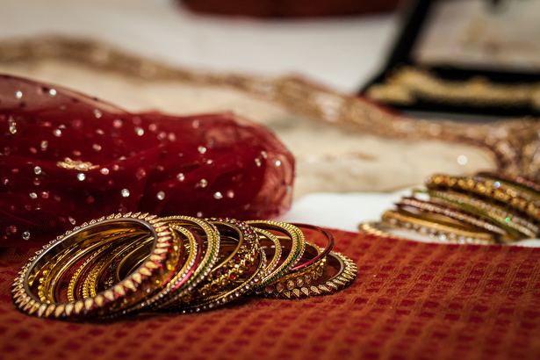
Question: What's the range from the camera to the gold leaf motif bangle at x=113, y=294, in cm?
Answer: 30.4 cm

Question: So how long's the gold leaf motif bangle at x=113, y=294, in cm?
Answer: 7.0 cm

